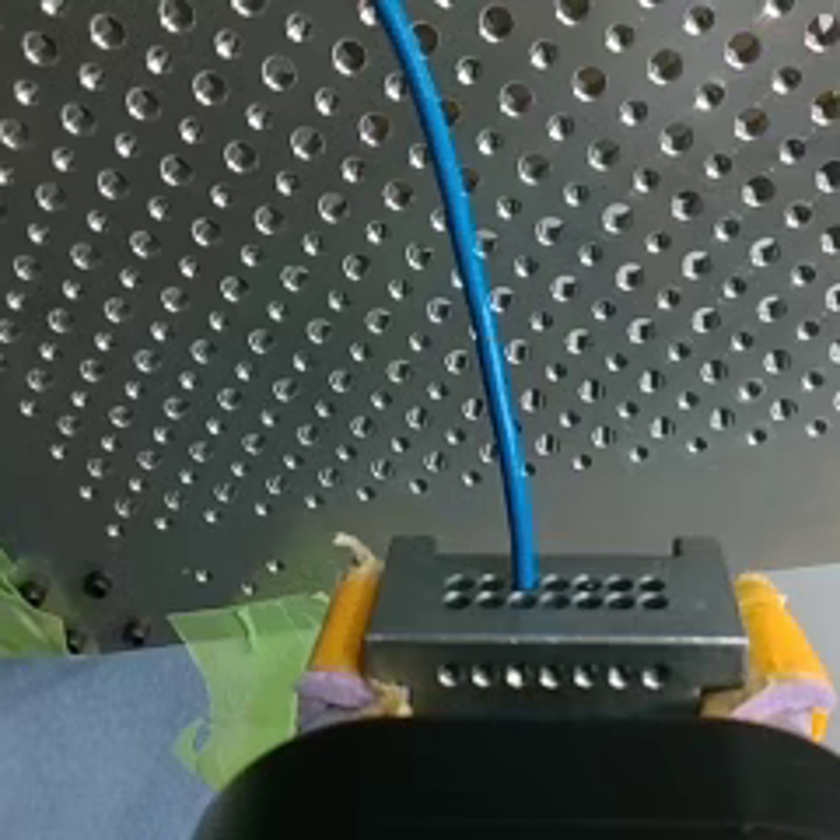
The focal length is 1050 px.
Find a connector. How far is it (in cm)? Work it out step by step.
Position in the image: (554, 610)
Edge pixels: (369, 624), (743, 624)
Apparent size = 743 − 369 = 374 px
Actual size ≈ 4.0 cm
Depth = focal length × actual size ÷ apparent size = 1050 × 4.0 ÷ 374 = 11.2 cm
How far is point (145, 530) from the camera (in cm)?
39.9
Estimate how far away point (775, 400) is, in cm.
34.6
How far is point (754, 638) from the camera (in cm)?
12.2
